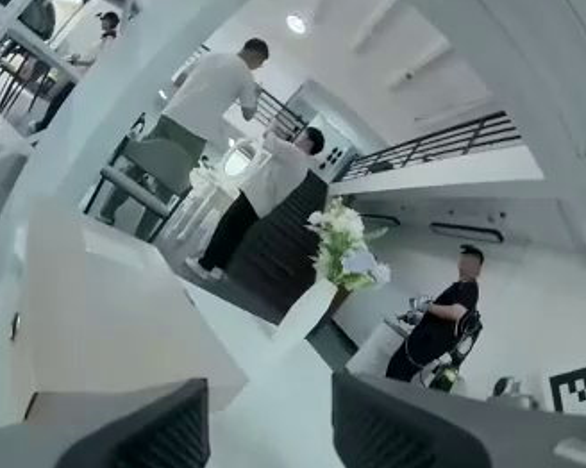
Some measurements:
### The surface at [324, 6] from the surface at [77, 242], distance? In metres, please. Tell me briefly.
8.19 m or so.

### please estimate depth for the surface at [145, 336]
In metres, please. Tell me briefly.
Approximately 0.23 m.

### What's the camera depth reading for the surface at [274, 84]? In metres, please. Tell me briefly.
6.86 m, roughly.

### Which object, the surface at [345, 188] or the surface at [77, 242], has more distance to the camera? Tell me briefly.
The surface at [345, 188] is farther.

### Estimate the camera's range to the surface at [435, 79]. In metres, please. Tell me briefly.
5.76 m from the camera.

